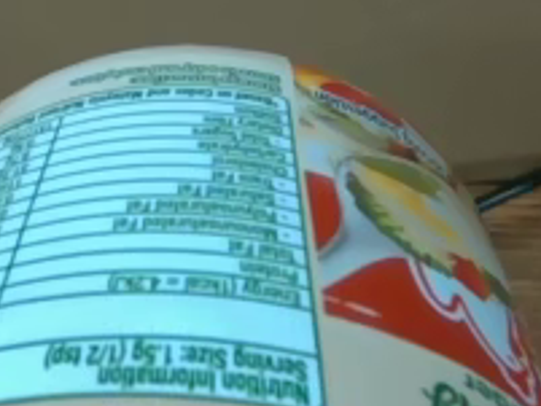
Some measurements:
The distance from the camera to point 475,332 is 7.6 cm.
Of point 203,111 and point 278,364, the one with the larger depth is point 203,111.
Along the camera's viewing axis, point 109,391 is 6.1 cm out.
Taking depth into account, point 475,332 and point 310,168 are 2.0 cm apart.
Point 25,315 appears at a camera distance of 6.7 cm.
